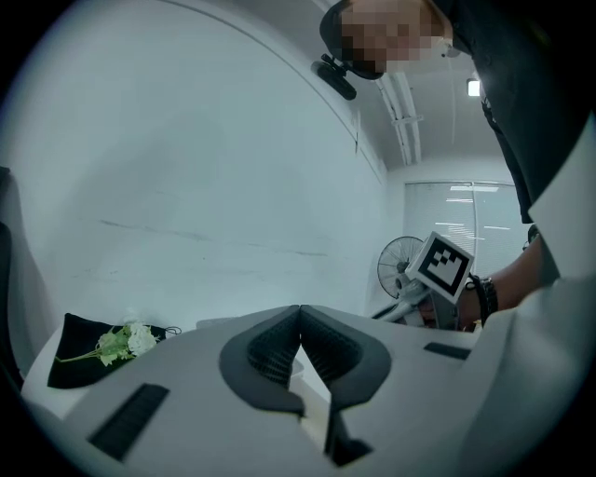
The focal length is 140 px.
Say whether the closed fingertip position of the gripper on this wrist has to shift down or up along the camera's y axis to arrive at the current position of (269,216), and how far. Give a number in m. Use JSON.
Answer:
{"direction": "up", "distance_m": 0.133}

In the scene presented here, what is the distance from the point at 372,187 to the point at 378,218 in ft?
1.272

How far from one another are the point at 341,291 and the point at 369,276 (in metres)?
0.644

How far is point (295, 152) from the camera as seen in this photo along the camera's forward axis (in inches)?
23.38

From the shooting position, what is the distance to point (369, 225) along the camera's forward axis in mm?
1293

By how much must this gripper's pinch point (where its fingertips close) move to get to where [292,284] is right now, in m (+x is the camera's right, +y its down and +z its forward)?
(-0.038, 0.176, 0.545)

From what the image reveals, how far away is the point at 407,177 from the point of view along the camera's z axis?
65.34 inches

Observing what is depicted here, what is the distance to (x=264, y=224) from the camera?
52.3 centimetres

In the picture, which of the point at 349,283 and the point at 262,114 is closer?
the point at 262,114

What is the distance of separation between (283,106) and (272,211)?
1.665ft

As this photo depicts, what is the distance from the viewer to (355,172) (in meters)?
1.024

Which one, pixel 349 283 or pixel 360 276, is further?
pixel 360 276

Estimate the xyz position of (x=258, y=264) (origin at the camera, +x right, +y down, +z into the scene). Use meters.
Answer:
(-0.155, 0.103, 0.519)

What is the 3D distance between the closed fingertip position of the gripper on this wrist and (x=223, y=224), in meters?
0.408

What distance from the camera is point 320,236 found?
30.25 inches

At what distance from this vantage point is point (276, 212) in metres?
0.554

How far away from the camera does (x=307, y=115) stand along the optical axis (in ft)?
2.044

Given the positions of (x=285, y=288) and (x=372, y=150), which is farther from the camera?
(x=372, y=150)

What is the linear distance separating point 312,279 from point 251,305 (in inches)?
14.06

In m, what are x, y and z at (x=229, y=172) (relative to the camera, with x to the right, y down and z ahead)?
(-0.228, -0.211, 0.411)

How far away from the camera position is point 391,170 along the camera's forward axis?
1806mm

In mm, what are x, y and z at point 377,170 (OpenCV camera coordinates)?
(942, -806, 1467)

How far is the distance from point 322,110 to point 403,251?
63.23 inches

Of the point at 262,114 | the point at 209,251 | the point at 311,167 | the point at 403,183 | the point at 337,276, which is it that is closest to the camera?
the point at 209,251

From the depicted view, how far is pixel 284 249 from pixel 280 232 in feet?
0.249

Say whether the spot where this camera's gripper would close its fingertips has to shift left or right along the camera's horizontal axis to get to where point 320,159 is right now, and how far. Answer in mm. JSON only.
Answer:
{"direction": "right", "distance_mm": 113}

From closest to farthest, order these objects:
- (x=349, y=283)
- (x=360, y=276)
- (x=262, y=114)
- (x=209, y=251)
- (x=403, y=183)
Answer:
1. (x=209, y=251)
2. (x=262, y=114)
3. (x=349, y=283)
4. (x=360, y=276)
5. (x=403, y=183)
